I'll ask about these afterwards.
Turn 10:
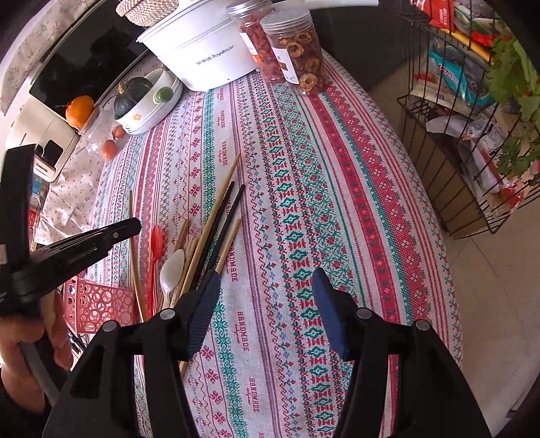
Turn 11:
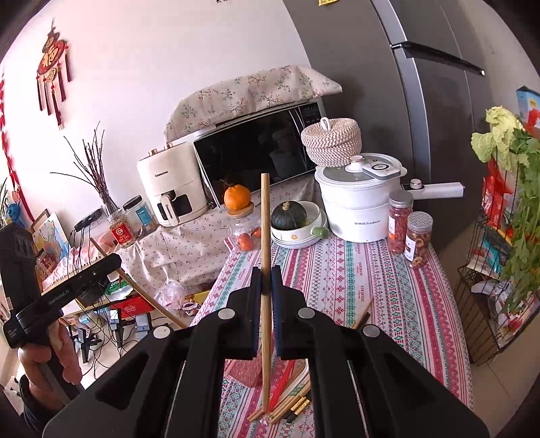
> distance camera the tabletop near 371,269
~0.421 m.
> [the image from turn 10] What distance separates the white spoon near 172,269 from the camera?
~0.214 m.
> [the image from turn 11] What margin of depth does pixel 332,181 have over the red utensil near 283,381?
~0.182 m.
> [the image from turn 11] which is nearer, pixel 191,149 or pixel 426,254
Pixel 426,254.
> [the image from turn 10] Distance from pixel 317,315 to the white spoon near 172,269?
~0.160 m.
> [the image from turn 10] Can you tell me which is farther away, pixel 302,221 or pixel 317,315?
Pixel 302,221.
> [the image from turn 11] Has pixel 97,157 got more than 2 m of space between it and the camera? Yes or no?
No.
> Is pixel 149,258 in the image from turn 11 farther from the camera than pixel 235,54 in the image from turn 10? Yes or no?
Yes.
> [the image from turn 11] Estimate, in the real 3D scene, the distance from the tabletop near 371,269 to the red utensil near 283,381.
~0.302 m.
